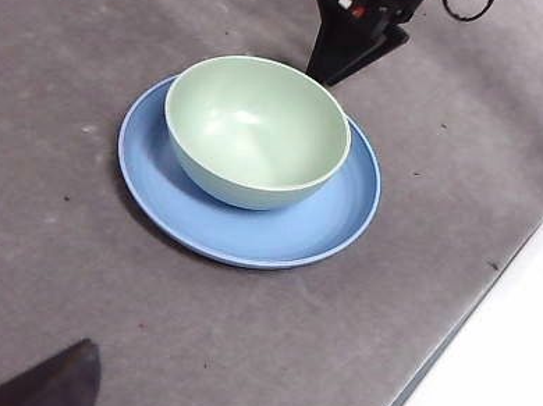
1. If someone slid the plate located at (x=305, y=232) over to the green bowl located at (x=259, y=132), would it travel up or down in the frame?
A) up B) down
A
2. what side of the gripper is the green bowl located at (x=259, y=132) on, horizontally speaking, in this image?
A) left B) right
A
3. is the plate located at (x=305, y=232) on the left of the claw?
A) No B) Yes
B
